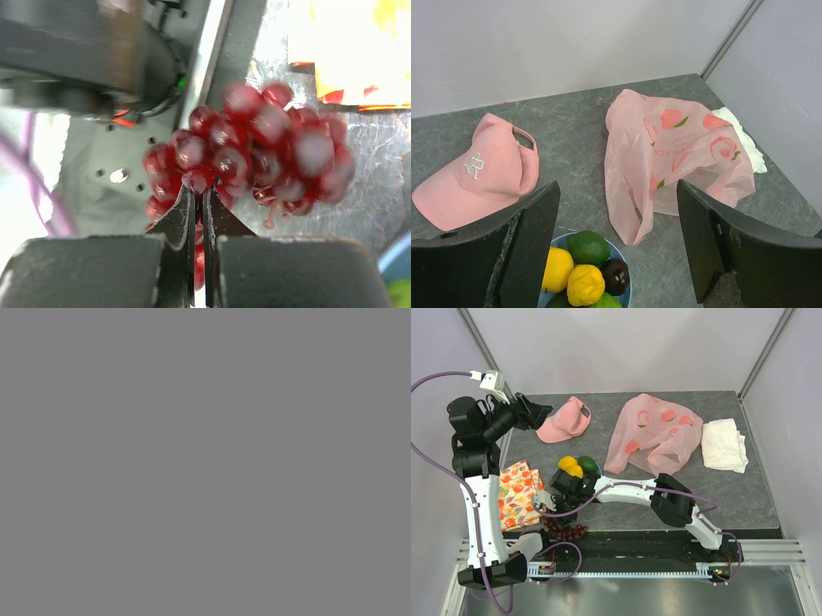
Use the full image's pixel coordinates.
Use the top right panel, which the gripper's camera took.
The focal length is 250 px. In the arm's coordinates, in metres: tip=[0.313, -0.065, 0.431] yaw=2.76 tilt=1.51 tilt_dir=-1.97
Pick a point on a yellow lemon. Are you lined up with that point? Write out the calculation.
Yellow lemon: at (557, 270)
Spot straight below the gripper: (567, 282)
Gap right in the image ~ -0.018 m
Gap up in the image ~ 0.019 m
Image right, in the arm's axes = (cos(yaw), sin(yaw)) = (cos(2.76), sin(2.76)) = (-0.928, 0.372)
Image up, in the arm's axes = (-sin(yaw), cos(yaw)) = (-0.372, -0.928)
Move = gap right * image right + gap up * image up = -0.018 * (-0.928, 0.372) + 0.019 * (-0.372, -0.928) = (0.010, -0.024) m
New position = tip + move = (0.313, -0.065) + (0.010, -0.024) = (0.323, -0.089) m
Length of the move = sqrt(0.010**2 + (-0.024)**2) = 0.026 m
Lined up (within 0.02 m)? 0.026 >= 0.02, so no
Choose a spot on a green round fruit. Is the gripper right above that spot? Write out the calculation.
Green round fruit: at (589, 246)
Spot straight below the gripper: (567, 282)
Gap right in the image ~ 0.034 m
Gap up in the image ~ 0.065 m
Image right, in the arm's axes = (cos(yaw), sin(yaw)) = (cos(2.76), sin(2.76)) = (-0.928, 0.372)
Image up, in the arm's axes = (-sin(yaw), cos(yaw)) = (-0.372, -0.928)
Move = gap right * image right + gap up * image up = 0.034 * (-0.928, 0.372) + 0.065 * (-0.372, -0.928) = (-0.056, -0.048) m
New position = tip + move = (0.313, -0.065) + (-0.056, -0.048) = (0.257, -0.113) m
Length of the move = sqrt((-0.056)**2 + (-0.048)**2) = 0.074 m
Lined up (within 0.02 m)? 0.074 >= 0.02, so no
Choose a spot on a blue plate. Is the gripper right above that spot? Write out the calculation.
Blue plate: at (626, 298)
Spot straight below the gripper: (567, 282)
Gap right in the image ~ 0.119 m
Gap up in the image ~ -0.014 m
Image right, in the arm's axes = (cos(yaw), sin(yaw)) = (cos(2.76), sin(2.76)) = (-0.928, 0.372)
Image up, in the arm's axes = (-sin(yaw), cos(yaw)) = (-0.372, -0.928)
Move = gap right * image right + gap up * image up = 0.119 * (-0.928, 0.372) + (-0.014) * (-0.372, -0.928) = (-0.105, 0.057) m
New position = tip + move = (0.313, -0.065) + (-0.105, 0.057) = (0.208, -0.008) m
Length of the move = sqrt((-0.105)**2 + 0.057**2) = 0.119 m
Lined up (within 0.02 m)? 0.119 >= 0.02, so no
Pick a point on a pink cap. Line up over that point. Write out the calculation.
Pink cap: at (481, 170)
Spot straight below the gripper: (567, 282)
Gap right in the image ~ -0.182 m
Gap up in the image ~ 0.183 m
Image right, in the arm's axes = (cos(yaw), sin(yaw)) = (cos(2.76), sin(2.76)) = (-0.928, 0.372)
Image up, in the arm's axes = (-sin(yaw), cos(yaw)) = (-0.372, -0.928)
Move = gap right * image right + gap up * image up = -0.182 * (-0.928, 0.372) + 0.183 * (-0.372, -0.928) = (0.101, -0.238) m
New position = tip + move = (0.313, -0.065) + (0.101, -0.238) = (0.414, -0.303) m
Length of the move = sqrt(0.101**2 + (-0.238)**2) = 0.259 m
Lined up before moving (within 0.02 m)? 0.259 >= 0.02, so no
